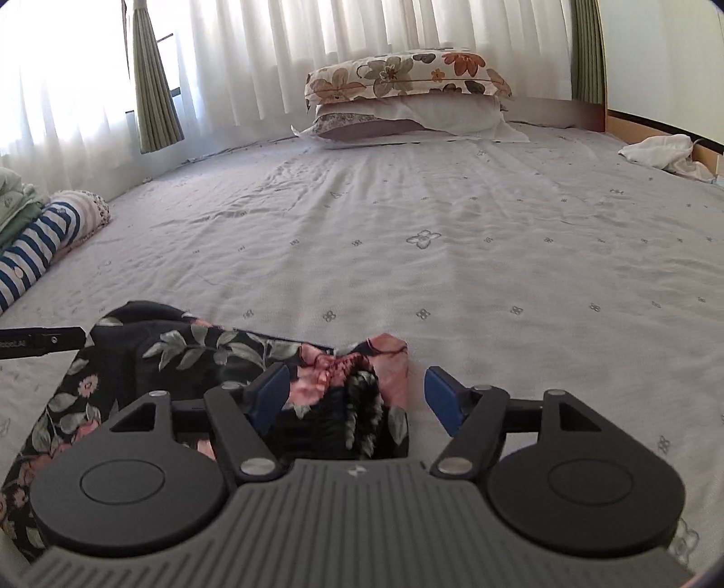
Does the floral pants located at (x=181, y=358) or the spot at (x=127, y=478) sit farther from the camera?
Probably the floral pants located at (x=181, y=358).
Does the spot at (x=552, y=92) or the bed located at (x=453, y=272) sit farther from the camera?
Probably the spot at (x=552, y=92).
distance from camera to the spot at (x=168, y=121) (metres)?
About 1.350m.
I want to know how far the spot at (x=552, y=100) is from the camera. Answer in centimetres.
It's 124.1cm away.
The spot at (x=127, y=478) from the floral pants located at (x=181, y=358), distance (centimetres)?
21.3cm
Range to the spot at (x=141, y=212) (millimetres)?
Somewhere near 823mm.
